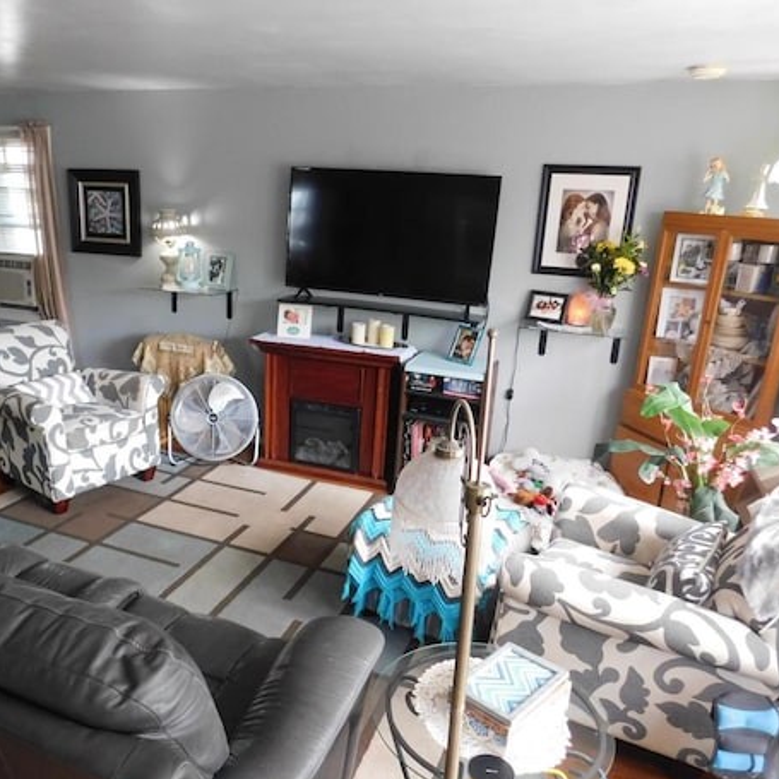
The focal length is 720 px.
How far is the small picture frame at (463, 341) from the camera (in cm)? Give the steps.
Endpoints: (471, 323), (459, 362)
Actual size ≈ 23.9 cm
Apparent size = sqrt((471 - 459)^2 + (362 - 323)^2) = 41 px
Depth = focal length * actual size / apparent size = 720 * 23.9 / 41 = 419.7 cm
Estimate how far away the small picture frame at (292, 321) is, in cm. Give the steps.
Endpoints: (276, 321), (312, 321)
Actual size ≈ 22.4 cm
Apparent size = 312 - 276 = 36 px
Depth = focal length * actual size / apparent size = 720 * 22.4 / 36 = 448.0 cm
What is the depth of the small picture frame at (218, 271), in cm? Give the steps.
Endpoints: (219, 253), (219, 290)
Actual size ≈ 24.7 cm
Apparent size = 290 - 253 = 37 px
Depth = focal length * actual size / apparent size = 720 * 24.7 / 37 = 480.6 cm
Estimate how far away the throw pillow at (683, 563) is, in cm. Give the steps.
Endpoints: (713, 522), (688, 602)
Actual size ≈ 26.7 cm
Apparent size = sqrt((713 - 688)^2 + (602 - 522)^2) = 84 px
Depth = focal length * actual size / apparent size = 720 * 26.7 / 84 = 228.9 cm
